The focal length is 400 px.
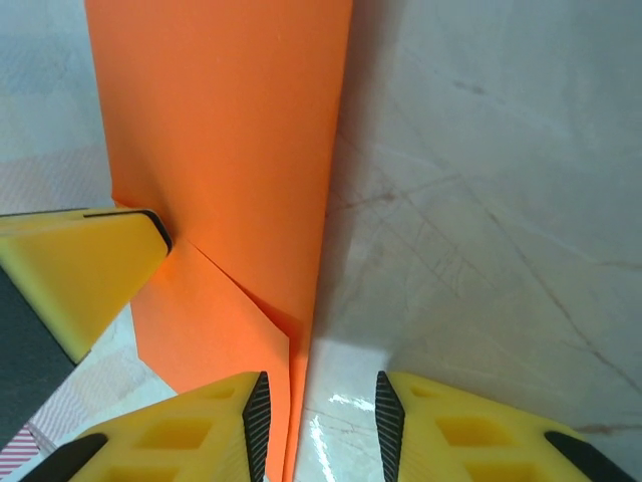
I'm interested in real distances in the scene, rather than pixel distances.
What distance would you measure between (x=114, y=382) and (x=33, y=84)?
0.17 metres

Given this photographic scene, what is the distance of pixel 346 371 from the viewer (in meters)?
0.10

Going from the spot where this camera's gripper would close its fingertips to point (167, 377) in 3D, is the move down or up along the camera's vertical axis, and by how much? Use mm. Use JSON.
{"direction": "down", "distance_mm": 25}

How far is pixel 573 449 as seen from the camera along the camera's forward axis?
2.28 inches

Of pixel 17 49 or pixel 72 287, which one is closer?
pixel 72 287

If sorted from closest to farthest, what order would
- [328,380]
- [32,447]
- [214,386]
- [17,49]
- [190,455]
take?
[190,455] → [214,386] → [328,380] → [17,49] → [32,447]

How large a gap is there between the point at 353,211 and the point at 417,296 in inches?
0.85

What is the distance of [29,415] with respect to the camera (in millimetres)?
96

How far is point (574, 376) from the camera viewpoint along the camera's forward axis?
66mm

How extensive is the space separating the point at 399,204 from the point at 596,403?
0.155ft

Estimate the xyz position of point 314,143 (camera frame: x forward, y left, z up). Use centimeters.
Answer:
(7.9, 0.0, 2.0)

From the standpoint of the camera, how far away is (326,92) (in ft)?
0.24

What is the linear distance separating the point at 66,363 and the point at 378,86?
0.314 feet

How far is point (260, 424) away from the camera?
84 mm

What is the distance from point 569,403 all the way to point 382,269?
4.0 centimetres

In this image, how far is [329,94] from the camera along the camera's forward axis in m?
0.07

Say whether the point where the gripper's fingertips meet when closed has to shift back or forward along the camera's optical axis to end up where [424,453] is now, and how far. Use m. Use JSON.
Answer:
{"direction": "back", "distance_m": 0.036}

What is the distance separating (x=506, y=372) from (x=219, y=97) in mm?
84

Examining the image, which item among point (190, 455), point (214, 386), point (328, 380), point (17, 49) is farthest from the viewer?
point (17, 49)

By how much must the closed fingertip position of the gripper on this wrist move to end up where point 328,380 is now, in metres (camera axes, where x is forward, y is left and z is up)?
(0.014, -0.002, -0.002)

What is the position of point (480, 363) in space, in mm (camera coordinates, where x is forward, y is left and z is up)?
(76, -32, -23)

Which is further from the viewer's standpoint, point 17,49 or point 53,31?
point 17,49

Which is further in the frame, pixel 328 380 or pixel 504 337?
pixel 328 380

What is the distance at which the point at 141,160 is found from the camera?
0.12 metres

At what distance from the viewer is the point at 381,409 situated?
0.279ft

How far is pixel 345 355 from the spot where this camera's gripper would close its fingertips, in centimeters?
1.1

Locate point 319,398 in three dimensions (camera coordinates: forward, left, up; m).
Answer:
(0.113, -0.001, -0.045)
